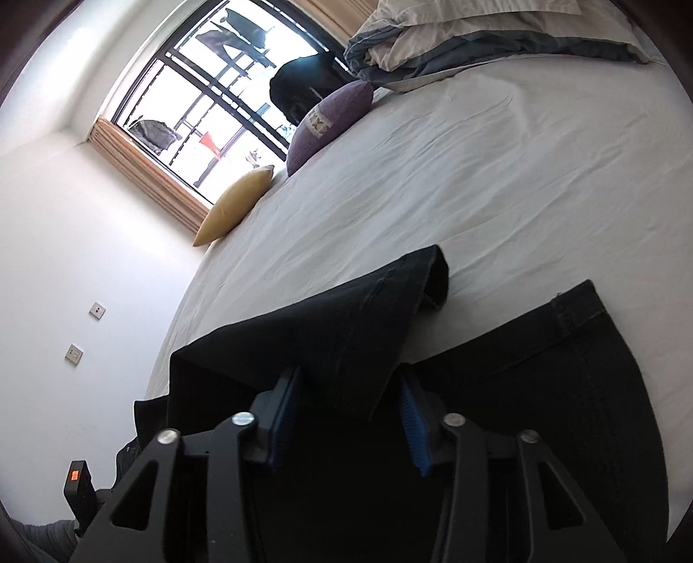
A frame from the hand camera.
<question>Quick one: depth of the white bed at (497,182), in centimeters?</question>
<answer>It's about 17.1 cm away.</answer>
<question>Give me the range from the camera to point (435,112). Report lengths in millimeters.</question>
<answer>The camera is 356 mm from point (435,112).</answer>
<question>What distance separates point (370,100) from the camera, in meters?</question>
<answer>Around 0.648 m.</answer>
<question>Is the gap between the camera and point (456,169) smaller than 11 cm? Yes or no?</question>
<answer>No.</answer>
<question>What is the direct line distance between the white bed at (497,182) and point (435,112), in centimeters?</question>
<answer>roughly 29.8 cm</answer>
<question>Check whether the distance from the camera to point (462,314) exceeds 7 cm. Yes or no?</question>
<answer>Yes.</answer>
